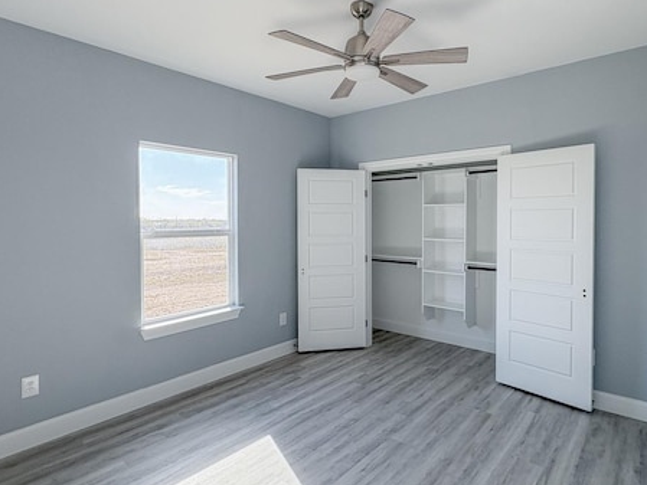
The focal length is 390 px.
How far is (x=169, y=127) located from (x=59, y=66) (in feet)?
2.67

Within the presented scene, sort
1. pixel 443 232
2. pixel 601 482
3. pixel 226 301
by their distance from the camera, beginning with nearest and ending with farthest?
pixel 601 482, pixel 226 301, pixel 443 232

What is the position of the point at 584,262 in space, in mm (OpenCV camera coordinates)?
(2021, 155, 2826)

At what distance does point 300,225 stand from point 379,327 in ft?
6.63

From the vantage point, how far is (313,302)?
449cm

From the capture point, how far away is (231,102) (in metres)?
3.87

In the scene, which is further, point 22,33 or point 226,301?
point 226,301

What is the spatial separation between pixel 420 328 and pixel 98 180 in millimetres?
3850

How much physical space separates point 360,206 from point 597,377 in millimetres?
2760

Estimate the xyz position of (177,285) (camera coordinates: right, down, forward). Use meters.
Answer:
(-1.27, 0.38, 3.64)

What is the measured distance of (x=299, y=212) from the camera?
4440 mm

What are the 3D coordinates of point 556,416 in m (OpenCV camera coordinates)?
(1.80, 1.33, 2.87)

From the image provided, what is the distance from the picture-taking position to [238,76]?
357cm

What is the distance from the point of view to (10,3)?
2465mm

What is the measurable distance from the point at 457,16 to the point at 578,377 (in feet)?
9.21

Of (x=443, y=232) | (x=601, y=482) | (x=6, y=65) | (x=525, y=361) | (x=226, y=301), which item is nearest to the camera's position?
(x=601, y=482)

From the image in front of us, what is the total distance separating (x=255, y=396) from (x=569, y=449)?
239 cm

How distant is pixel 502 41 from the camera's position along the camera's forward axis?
2.65 m

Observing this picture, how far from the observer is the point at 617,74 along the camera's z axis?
9.00 ft

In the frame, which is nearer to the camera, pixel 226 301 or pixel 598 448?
pixel 598 448

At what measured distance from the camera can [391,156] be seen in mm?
4293

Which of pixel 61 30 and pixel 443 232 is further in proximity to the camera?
pixel 443 232

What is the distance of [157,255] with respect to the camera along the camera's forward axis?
11.5 feet
